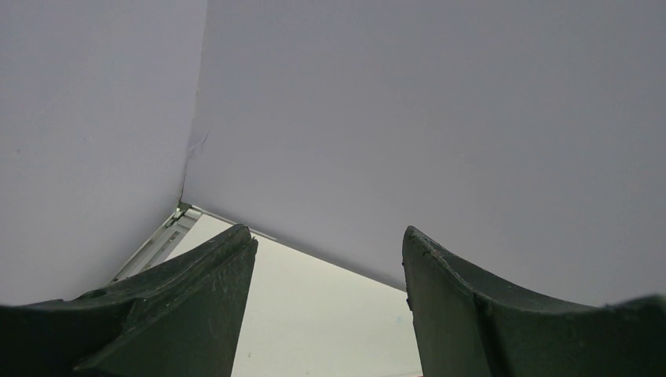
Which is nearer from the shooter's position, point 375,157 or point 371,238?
point 375,157

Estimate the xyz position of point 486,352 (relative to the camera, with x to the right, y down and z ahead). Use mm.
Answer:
(27, 29, 61)

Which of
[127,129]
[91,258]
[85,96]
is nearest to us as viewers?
[85,96]

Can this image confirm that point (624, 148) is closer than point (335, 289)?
Yes

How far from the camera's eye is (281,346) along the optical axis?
0.532 meters

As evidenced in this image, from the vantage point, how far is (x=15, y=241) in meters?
0.326

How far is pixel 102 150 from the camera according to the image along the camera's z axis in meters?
0.398

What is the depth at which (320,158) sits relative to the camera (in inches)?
23.72

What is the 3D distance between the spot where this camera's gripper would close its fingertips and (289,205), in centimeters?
53.0

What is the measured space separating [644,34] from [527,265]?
401 mm

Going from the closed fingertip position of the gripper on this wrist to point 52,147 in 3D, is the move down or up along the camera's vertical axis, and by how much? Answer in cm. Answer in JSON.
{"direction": "up", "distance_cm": 6.0}

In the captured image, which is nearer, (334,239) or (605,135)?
(605,135)

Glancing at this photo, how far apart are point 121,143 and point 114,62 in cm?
11.1

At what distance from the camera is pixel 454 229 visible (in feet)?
2.063

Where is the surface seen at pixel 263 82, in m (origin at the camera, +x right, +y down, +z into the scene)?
(-0.120, -0.178, 0.549)

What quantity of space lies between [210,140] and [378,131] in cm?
30.9

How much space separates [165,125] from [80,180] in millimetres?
170

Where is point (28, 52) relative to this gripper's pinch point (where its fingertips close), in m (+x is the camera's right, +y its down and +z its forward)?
(-0.236, -0.126, 0.113)

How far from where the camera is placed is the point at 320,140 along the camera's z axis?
1.918 feet

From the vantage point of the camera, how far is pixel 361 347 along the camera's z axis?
0.580 m

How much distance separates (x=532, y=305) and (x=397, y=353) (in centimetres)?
59.2

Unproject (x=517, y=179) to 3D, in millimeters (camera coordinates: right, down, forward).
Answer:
(295, -22, 554)

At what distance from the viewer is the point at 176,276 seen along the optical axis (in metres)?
0.088

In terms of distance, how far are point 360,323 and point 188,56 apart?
0.527 meters

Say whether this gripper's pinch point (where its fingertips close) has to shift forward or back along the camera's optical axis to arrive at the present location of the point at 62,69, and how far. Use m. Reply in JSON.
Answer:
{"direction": "forward", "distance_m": 0.150}

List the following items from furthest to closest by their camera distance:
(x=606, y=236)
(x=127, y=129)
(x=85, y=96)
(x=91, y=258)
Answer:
1. (x=606, y=236)
2. (x=91, y=258)
3. (x=127, y=129)
4. (x=85, y=96)

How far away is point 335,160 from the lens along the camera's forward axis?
59.9cm
